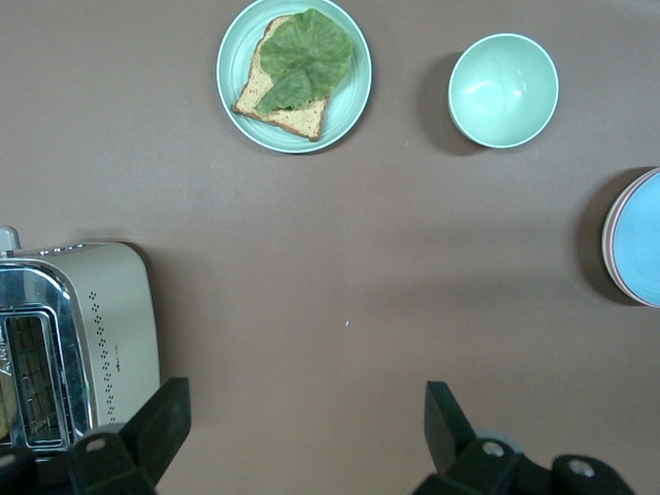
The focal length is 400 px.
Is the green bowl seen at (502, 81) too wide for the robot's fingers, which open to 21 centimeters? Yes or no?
no
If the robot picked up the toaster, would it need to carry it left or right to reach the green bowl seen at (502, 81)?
right
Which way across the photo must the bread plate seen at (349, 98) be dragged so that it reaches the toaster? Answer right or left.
left
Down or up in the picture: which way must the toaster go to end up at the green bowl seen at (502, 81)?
up
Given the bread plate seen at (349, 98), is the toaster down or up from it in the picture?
down
